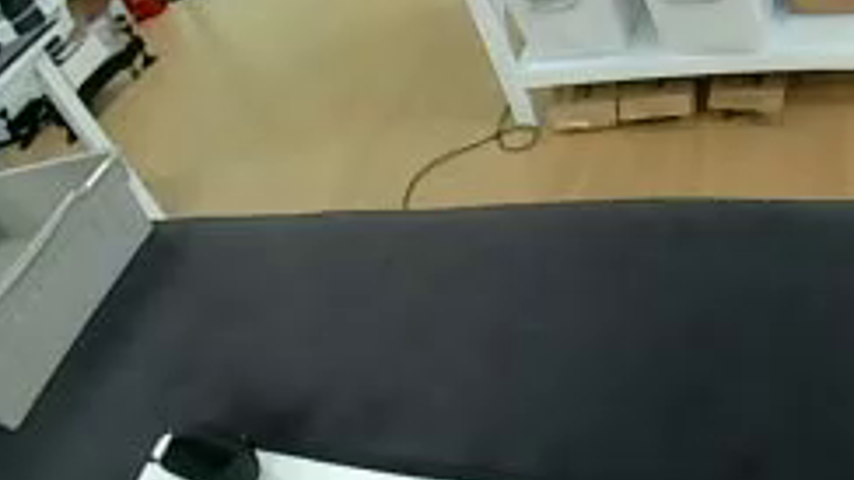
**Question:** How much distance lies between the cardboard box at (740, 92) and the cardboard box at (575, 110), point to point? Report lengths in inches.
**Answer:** 16.4 inches

